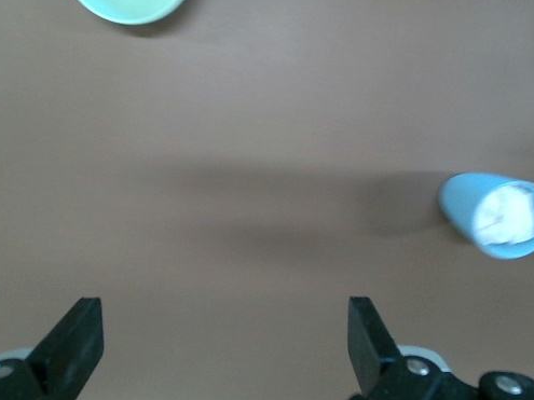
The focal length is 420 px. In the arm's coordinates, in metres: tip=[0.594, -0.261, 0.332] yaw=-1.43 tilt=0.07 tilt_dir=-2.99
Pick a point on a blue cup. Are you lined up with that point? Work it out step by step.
Blue cup: at (461, 194)
Going straight down, the gripper lands at: (243, 155)
Gap right in the image ≈ 0.237 m
Gap up in the image ≈ -0.040 m
Image right, in the arm's axes = (cos(yaw), sin(yaw)) = (cos(-1.43), sin(-1.43)) = (0.140, -0.990)
Image up, in the arm's axes = (-sin(yaw), cos(yaw)) = (0.990, 0.140)
Move = gap right * image right + gap up * image up = 0.237 * (0.140, -0.990) + (-0.040) * (0.990, 0.140) = (-0.006, -0.240) m
Goal = tip + move = (0.594, -0.261) + (-0.006, -0.240) = (0.588, -0.501) m
Distance to move = sqrt((-0.006)^2 + (-0.240)^2) = 0.240 m
Lined up (within 0.02 m)? 0.240 >= 0.02, so no
